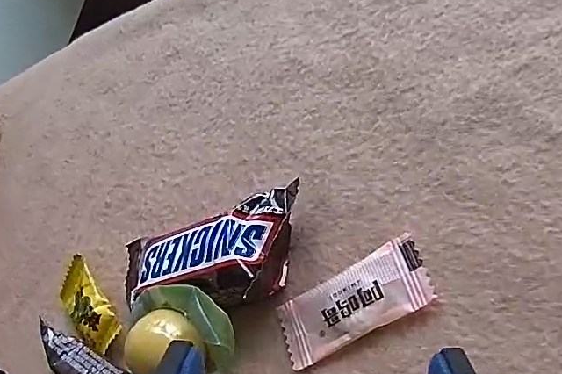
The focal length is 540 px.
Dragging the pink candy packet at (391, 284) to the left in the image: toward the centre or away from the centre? toward the centre
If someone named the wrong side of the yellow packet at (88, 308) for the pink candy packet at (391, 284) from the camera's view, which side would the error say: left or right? left
